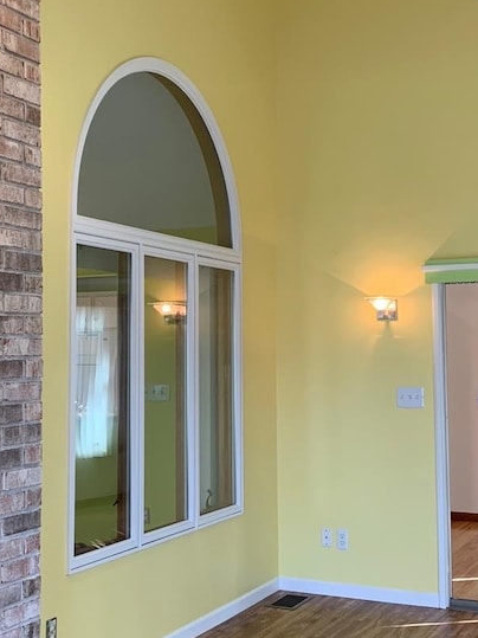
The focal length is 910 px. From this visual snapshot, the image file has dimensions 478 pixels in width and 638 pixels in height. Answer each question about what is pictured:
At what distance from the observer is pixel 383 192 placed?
5917mm

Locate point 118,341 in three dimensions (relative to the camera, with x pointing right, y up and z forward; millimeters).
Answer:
(-598, -112, 4536)

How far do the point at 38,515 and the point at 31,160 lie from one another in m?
1.07

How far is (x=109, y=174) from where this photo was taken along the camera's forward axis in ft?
14.8

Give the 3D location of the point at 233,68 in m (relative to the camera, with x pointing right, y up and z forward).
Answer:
(-0.03, 1.57, 5.68)

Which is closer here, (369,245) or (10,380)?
(10,380)

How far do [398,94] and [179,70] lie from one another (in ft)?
5.28

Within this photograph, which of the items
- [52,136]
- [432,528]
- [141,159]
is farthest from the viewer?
[432,528]

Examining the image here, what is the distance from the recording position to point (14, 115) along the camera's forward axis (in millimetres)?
2679

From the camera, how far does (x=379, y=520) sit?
587cm

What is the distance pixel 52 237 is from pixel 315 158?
8.57ft

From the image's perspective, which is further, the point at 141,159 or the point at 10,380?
the point at 141,159

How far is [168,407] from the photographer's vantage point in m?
5.00

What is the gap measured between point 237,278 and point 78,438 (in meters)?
1.86

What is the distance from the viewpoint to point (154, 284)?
4875 mm

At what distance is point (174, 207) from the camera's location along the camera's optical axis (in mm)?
5107

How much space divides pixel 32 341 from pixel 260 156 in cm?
355

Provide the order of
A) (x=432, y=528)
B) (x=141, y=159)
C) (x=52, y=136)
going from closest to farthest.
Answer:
(x=52, y=136) → (x=141, y=159) → (x=432, y=528)

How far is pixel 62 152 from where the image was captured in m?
4.04

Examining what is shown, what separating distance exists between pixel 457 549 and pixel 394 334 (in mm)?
2169

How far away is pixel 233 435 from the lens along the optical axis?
566 cm

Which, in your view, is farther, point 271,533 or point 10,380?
point 271,533

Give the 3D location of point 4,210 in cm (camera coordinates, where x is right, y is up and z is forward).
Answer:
(-69, 32, 264)
